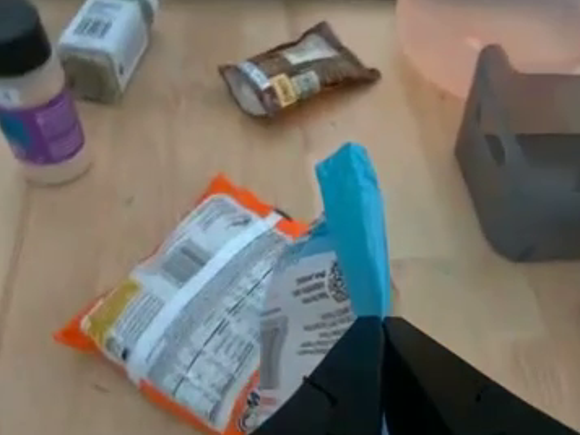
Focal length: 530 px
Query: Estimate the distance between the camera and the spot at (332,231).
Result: 0.123 m
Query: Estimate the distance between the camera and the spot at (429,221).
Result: 0.368 m
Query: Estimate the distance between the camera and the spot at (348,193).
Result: 0.118 m
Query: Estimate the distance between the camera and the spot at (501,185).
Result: 0.328 m
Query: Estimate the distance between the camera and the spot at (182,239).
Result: 0.306 m
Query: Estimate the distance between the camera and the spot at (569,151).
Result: 0.417 m
